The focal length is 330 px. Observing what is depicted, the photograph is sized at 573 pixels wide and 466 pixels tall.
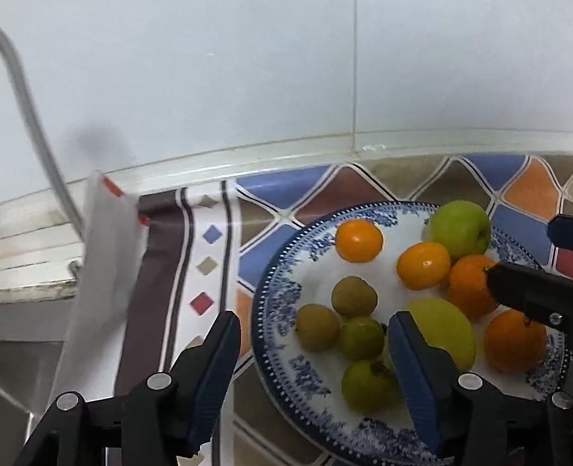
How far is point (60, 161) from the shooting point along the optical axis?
0.856 feet

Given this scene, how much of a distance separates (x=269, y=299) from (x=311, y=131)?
15.2 cm

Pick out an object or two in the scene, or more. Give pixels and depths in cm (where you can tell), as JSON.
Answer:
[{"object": "green apple", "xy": [460, 228], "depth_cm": 20.6}, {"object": "white bag", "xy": [108, 261], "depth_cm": 21.5}, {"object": "yellow-green apple", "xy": [447, 335], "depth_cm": 15.2}, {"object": "curved tap", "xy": [22, 93]}, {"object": "white tiled wall", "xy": [371, 55], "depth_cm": 23.9}, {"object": "blue-and-white plate", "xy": [289, 373], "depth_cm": 17.3}]

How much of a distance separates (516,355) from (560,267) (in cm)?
13.9

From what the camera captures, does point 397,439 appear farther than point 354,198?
No

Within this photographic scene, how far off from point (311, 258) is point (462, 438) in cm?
18.8

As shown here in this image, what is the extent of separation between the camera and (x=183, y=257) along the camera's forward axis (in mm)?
268

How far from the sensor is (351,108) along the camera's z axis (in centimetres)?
27.0

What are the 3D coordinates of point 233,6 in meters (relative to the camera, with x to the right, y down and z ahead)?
(-0.043, -0.168, 0.204)

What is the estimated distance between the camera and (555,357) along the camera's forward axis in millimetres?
147

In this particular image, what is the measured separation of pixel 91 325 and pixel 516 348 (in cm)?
25.8

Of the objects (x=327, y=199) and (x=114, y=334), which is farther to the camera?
(x=327, y=199)

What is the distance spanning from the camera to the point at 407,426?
14.3 cm

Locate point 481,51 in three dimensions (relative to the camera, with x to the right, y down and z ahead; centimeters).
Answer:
(17.7, -17.1, 23.5)

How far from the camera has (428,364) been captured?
8.3 cm

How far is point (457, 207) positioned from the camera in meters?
0.213

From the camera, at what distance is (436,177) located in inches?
11.08

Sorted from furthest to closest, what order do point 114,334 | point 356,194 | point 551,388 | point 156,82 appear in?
point 356,194 > point 156,82 > point 114,334 > point 551,388
